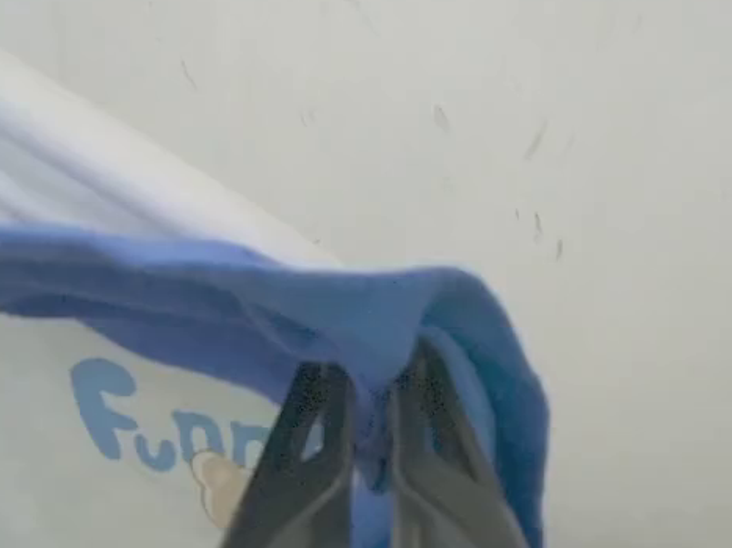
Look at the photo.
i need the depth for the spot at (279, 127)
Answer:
about 54.2 centimeters
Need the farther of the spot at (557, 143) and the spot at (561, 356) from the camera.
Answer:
the spot at (561, 356)
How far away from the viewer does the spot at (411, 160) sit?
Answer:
about 51.0 centimeters
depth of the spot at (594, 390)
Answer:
about 54.3 centimeters
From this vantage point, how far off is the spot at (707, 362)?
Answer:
about 49.3 centimeters
